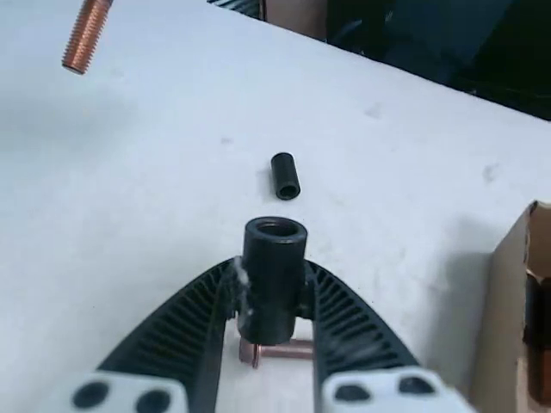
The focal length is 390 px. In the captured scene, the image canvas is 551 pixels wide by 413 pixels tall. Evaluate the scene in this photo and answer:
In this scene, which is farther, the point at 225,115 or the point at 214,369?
the point at 225,115

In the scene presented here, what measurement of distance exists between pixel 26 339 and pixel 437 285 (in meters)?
0.233

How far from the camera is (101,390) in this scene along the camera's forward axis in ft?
0.244

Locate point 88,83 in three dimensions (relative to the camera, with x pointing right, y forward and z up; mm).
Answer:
(-174, 351, 111)

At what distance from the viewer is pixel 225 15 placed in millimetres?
466

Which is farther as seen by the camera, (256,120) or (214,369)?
(256,120)

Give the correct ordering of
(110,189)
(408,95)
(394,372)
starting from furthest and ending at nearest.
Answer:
1. (408,95)
2. (110,189)
3. (394,372)

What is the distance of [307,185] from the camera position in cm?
29.2

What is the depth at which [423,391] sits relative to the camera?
76 millimetres

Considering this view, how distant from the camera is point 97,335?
0.663ft

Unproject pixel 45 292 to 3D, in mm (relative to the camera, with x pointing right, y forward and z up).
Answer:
(-130, 215, -47)

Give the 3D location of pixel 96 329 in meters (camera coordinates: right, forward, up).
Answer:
(-0.097, 0.204, -0.064)

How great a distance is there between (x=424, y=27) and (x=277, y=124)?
335mm

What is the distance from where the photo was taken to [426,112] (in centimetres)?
37.4

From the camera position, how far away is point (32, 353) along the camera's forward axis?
0.192 meters

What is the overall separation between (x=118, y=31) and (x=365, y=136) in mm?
289

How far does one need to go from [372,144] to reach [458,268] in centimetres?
12.7

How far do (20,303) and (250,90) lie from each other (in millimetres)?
253

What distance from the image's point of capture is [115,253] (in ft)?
0.774

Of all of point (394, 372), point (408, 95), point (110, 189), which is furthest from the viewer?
point (408, 95)

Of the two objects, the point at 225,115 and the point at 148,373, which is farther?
the point at 225,115

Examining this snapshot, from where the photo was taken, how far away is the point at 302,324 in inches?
8.62

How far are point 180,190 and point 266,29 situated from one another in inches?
10.63
